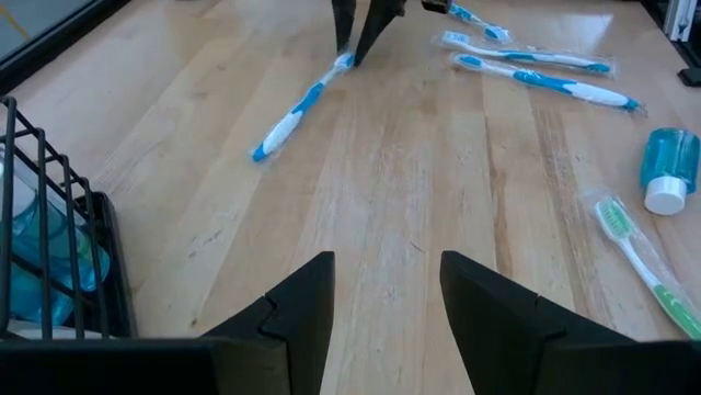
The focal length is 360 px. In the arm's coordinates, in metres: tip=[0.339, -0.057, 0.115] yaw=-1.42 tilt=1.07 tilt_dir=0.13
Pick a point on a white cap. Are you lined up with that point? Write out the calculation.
White cap: pixel (665, 192)
Going straight down, the gripper lands at: (364, 374)
Gap right in the image ≈ 0.222 m
Gap up in the image ≈ 0.115 m
Image right, in the arm's axes = (cos(yaw), sin(yaw)) = (cos(-1.42), sin(-1.42)) = (0.150, -0.989)
Image up, in the arm's axes = (-sin(yaw), cos(yaw)) = (0.989, 0.150)
Move = gap right × image right + gap up × image up = 0.222 × (0.150, -0.989) + 0.115 × (0.989, 0.150) = (0.147, -0.202) m
New position = tip + move = (0.339, -0.057) + (0.147, -0.202) = (0.486, -0.259) m
Distance to move = √(0.147² + (-0.202)²) = 0.250 m
Lined up (within 0.02 m)? 0.250 ≥ 0.02, so no
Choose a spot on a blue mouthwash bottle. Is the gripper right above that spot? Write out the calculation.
Blue mouthwash bottle: pixel (670, 160)
Going straight down, the gripper lands at: (364, 374)
Gap right in the image ≈ 0.242 m
Gap up in the image ≈ 0.146 m
Image right, in the arm's axes = (cos(yaw), sin(yaw)) = (cos(-1.42), sin(-1.42)) = (0.150, -0.989)
Image up, in the arm's axes = (-sin(yaw), cos(yaw)) = (0.989, 0.150)
Move = gap right × image right + gap up × image up = 0.242 × (0.150, -0.989) + 0.146 × (0.989, 0.150) = (0.181, -0.217) m
New position = tip + move = (0.339, -0.057) + (0.181, -0.217) = (0.520, -0.274) m
Distance to move = √(0.181² + (-0.217)²) = 0.283 m
Lined up (within 0.02 m)? 0.283 ≥ 0.02, so no
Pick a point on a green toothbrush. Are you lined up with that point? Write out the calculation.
Green toothbrush: pixel (615, 219)
Going straight down, the gripper lands at: (364, 374)
Gap right in the image ≈ 0.175 m
Gap up in the image ≈ 0.092 m
Image right, in the arm's axes = (cos(yaw), sin(yaw)) = (cos(-1.42), sin(-1.42)) = (0.150, -0.989)
Image up, in the arm's axes = (-sin(yaw), cos(yaw)) = (0.989, 0.150)
Move = gap right × image right + gap up × image up = 0.175 × (0.150, -0.989) + 0.092 × (0.989, 0.150) = (0.117, -0.159) m
New position = tip + move = (0.339, -0.057) + (0.117, -0.159) = (0.456, -0.216) m
Distance to move = √(0.117² + (-0.159)²) = 0.197 m
Lined up (within 0.02 m)? 0.197 ≥ 0.02, so no
